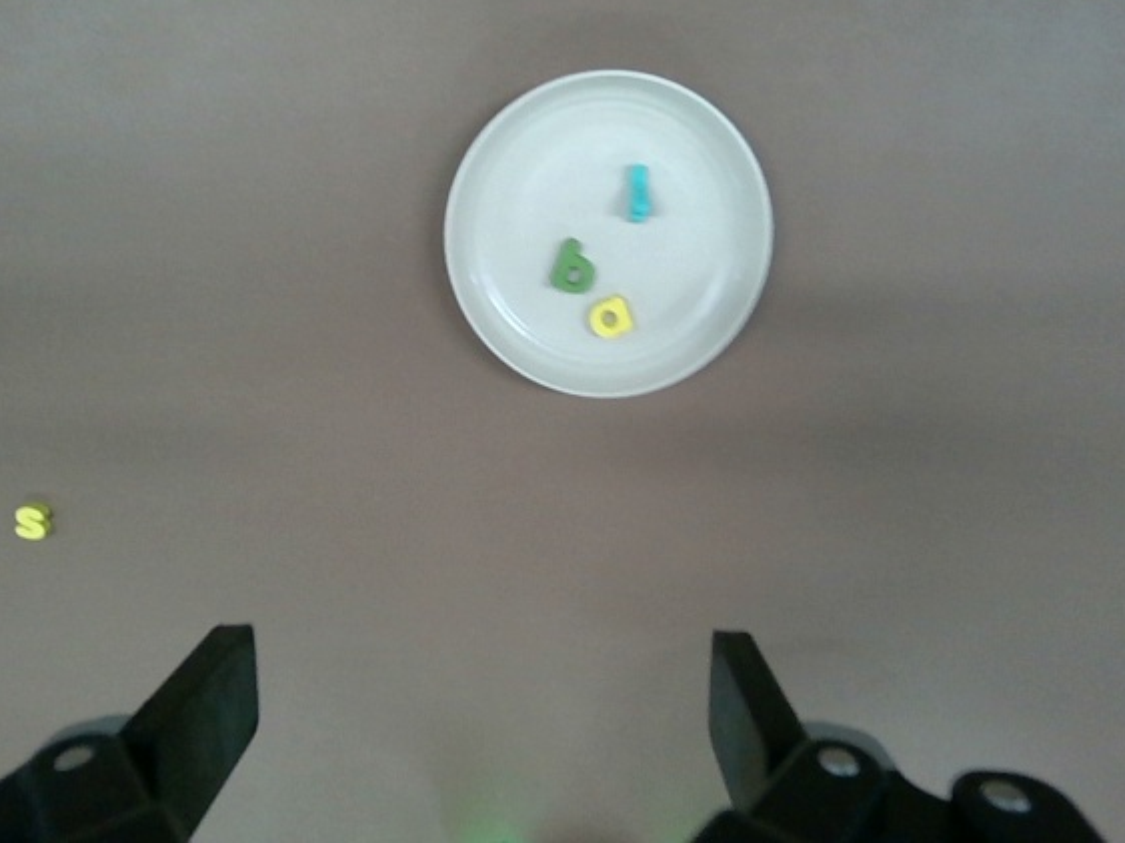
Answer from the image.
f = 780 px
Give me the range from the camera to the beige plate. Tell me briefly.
Looks like 49.5 centimetres.

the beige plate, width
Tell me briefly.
Approximately 19.9 centimetres.

